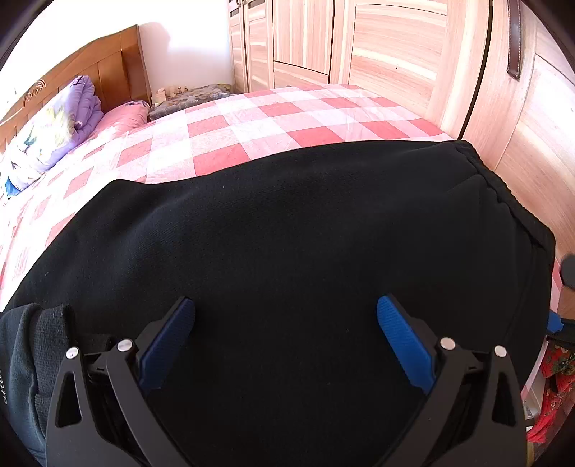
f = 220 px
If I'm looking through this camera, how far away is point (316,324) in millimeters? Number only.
96

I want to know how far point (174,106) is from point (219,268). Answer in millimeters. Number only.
1338

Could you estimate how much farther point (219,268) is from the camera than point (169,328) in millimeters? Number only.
35

